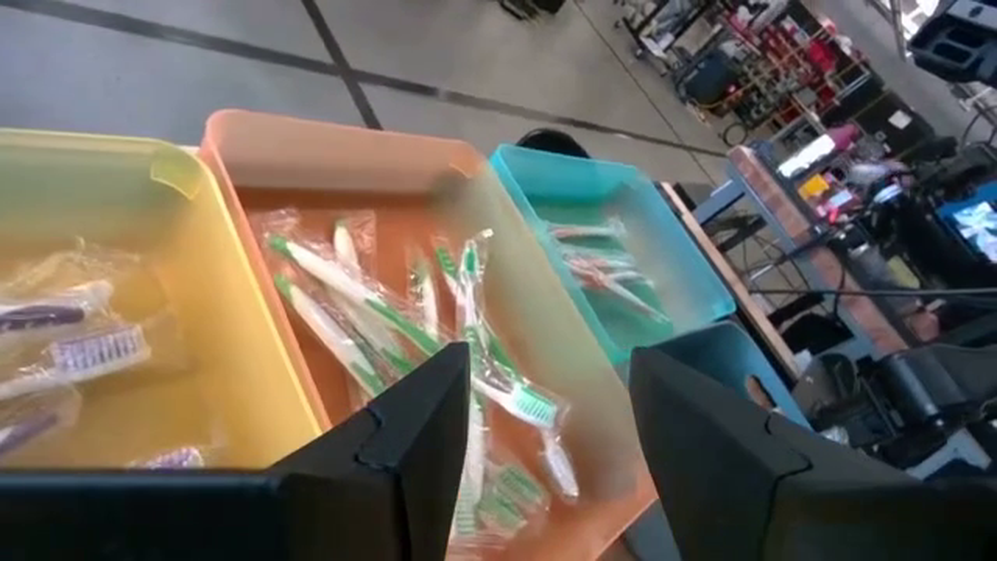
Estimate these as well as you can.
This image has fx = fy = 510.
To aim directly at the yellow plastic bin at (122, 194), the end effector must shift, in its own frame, up.
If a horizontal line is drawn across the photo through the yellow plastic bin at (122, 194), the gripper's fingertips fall below it.
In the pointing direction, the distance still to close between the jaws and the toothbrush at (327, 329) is 13.3 cm.
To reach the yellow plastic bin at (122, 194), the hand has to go left.
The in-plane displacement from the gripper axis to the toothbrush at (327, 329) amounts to 9.8 cm left and 5.2 cm down.
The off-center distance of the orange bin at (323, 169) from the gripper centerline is 11.5 cm left.
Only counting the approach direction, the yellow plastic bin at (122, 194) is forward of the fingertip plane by 10.7 cm.
